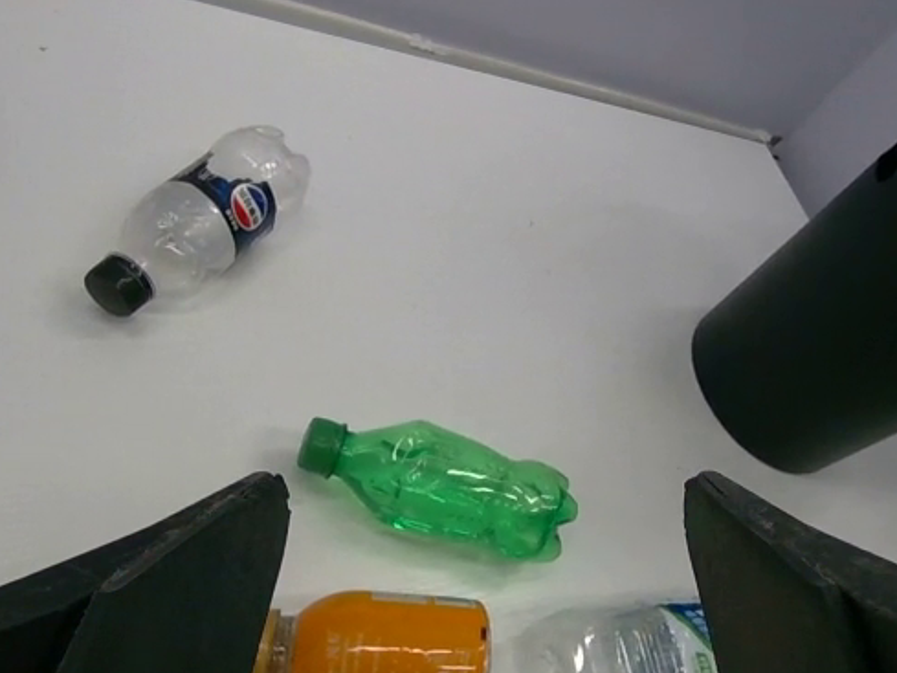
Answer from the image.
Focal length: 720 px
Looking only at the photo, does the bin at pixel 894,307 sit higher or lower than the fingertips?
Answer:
higher
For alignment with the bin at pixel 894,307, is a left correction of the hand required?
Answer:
no
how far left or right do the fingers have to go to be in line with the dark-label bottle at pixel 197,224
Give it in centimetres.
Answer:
left: 17.0 cm
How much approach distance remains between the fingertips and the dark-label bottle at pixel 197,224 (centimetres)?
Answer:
approximately 24.7 cm
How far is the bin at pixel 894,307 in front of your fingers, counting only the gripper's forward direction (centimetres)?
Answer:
approximately 27.0 cm
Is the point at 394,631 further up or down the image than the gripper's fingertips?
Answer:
down
